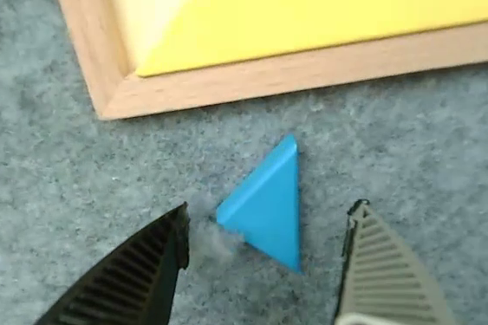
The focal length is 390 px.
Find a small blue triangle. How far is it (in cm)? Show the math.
Pixel: (267, 203)
Endpoints: (220, 203), (299, 202)
Apparent span = sqrt((299 - 220)^2 + (203 - 202)^2) = 79 px
Actual span ≈ 2.4 cm
Distance from the camera = focal length * actual span / apparent span = 390 * 2.4 / 79 = 11.8 cm
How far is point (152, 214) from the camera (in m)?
0.126
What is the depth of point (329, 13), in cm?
9.0
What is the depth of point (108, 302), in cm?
8.8
